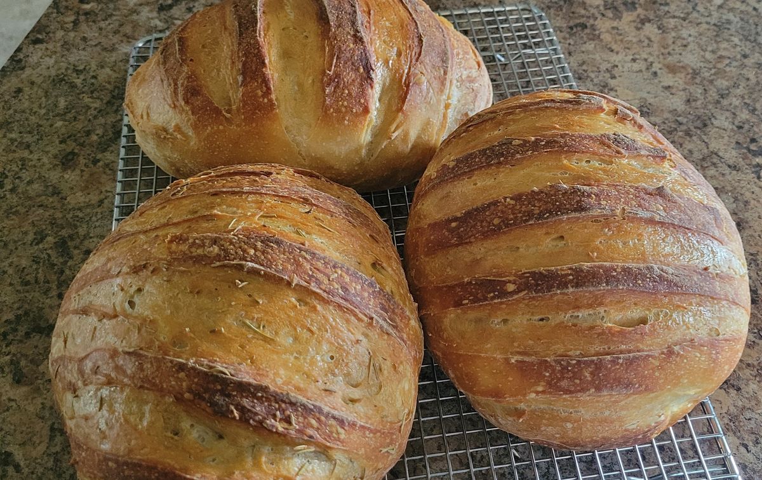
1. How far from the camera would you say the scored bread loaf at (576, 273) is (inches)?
16.5 inches
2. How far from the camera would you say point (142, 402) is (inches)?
15.1 inches
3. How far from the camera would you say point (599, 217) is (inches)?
16.9 inches
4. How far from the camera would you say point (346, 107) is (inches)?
20.3 inches
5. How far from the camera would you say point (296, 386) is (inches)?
15.3 inches
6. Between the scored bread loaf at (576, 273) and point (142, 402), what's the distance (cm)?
23.0 centimeters
